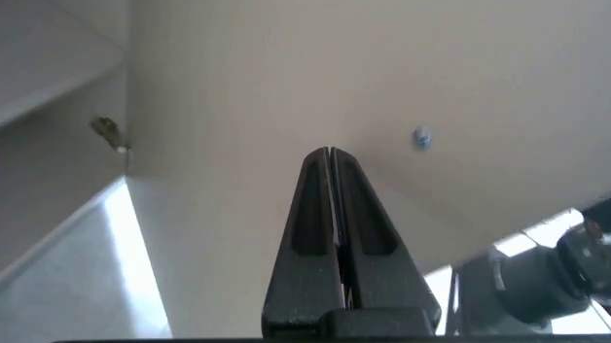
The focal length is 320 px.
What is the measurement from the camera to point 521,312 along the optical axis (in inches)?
14.41

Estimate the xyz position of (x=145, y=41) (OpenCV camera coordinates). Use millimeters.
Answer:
(-189, -154, 373)

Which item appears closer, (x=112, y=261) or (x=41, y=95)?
(x=41, y=95)

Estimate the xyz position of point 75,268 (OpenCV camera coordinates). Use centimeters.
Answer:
(-44.4, 18.8, 60.3)

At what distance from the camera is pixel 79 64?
0.39 m

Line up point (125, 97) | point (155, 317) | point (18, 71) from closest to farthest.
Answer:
point (18, 71)
point (125, 97)
point (155, 317)

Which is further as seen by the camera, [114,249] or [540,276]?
[114,249]

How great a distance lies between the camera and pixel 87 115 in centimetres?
54.4

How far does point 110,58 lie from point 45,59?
2.76 inches

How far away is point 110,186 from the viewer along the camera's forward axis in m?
0.62

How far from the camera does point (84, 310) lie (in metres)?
0.57

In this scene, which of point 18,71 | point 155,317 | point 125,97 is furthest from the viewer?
point 155,317

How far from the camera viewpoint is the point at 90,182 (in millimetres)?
602

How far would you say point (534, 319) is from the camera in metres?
0.36

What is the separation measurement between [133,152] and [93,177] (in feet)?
0.56

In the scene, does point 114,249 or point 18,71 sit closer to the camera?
point 18,71

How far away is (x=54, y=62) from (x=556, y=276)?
625 mm

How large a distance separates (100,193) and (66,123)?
0.14 meters

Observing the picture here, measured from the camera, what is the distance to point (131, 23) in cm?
39.0

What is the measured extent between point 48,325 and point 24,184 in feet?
0.81

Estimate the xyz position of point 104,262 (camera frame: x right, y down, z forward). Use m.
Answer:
(-0.406, 0.185, 0.633)

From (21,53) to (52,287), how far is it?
0.43 meters

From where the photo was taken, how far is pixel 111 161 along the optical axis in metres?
0.60
